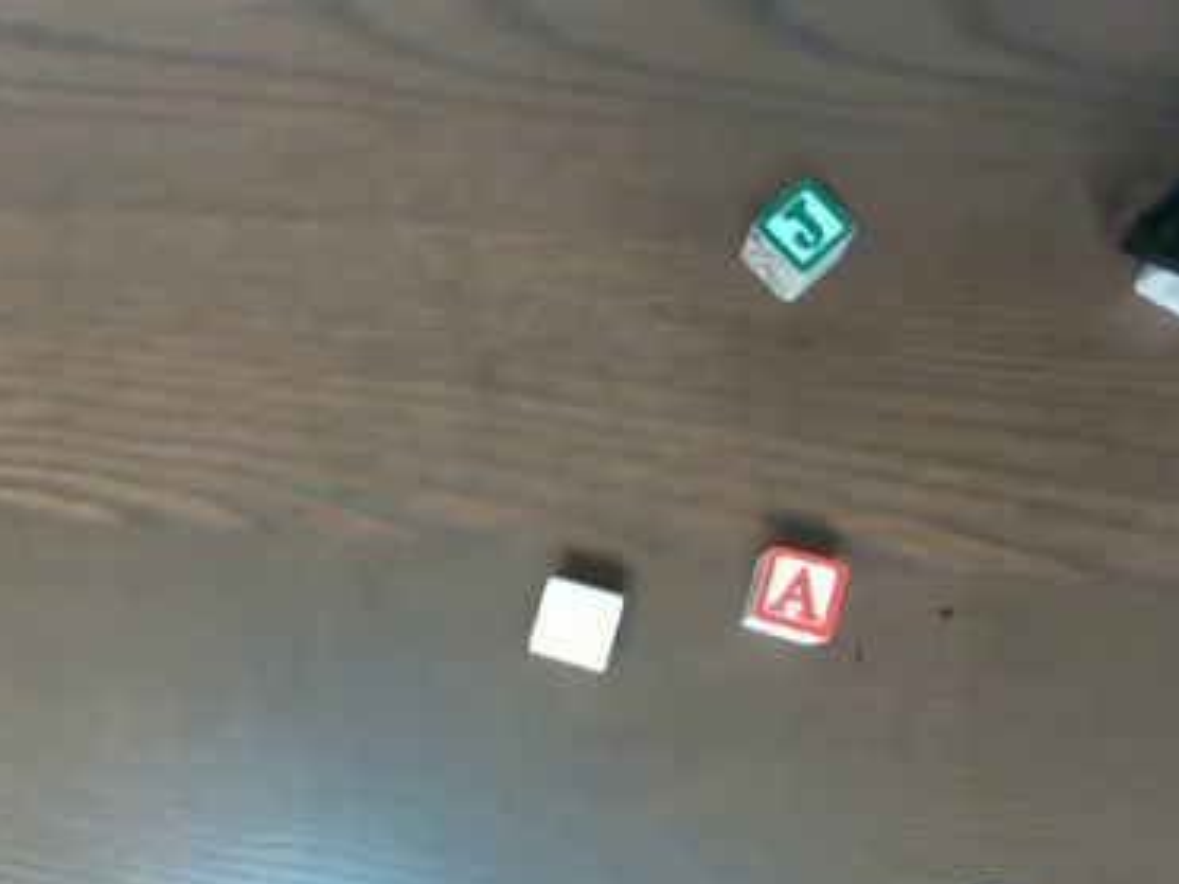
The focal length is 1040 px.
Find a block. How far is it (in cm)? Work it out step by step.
Position in the image: (802, 233)
Edge pixels: (768, 210), (826, 269)
Apparent span = √((826 - 768)² + (269 - 210)²) = 83 px
Actual span ≈ 3.3 cm
Distance = focal length × actual span / apparent span = 1040 × 3.3 / 83 = 41.3 cm
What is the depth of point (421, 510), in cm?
44.2
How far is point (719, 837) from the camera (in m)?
0.412
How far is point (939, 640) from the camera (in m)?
0.412
